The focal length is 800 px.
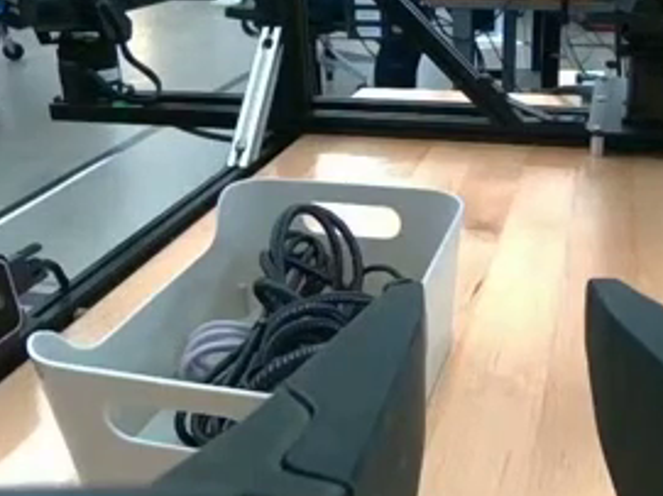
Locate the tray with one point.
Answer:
[143,406]

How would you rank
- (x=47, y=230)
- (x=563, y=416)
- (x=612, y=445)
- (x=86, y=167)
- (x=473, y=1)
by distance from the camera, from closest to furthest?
1. (x=612, y=445)
2. (x=563, y=416)
3. (x=473, y=1)
4. (x=47, y=230)
5. (x=86, y=167)

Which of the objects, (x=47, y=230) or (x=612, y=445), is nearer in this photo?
(x=612, y=445)

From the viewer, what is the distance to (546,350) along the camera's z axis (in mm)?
433

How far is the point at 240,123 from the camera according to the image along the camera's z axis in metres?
0.765

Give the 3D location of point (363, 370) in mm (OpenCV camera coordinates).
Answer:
(3, 12, 78)

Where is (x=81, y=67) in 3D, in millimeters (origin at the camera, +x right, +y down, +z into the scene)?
(-261, -194, 873)

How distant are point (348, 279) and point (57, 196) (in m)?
3.000

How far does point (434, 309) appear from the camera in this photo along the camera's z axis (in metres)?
0.373

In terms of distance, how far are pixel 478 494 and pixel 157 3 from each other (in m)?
0.717

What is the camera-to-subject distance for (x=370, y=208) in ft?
1.501

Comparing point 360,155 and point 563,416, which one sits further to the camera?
point 360,155

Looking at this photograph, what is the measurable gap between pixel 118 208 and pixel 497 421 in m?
2.850

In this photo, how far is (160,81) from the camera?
1.002 meters

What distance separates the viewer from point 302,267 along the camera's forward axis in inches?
16.11

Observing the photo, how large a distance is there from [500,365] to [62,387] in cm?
22.0

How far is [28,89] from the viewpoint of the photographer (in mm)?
4592

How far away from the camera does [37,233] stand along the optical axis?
2.936 m
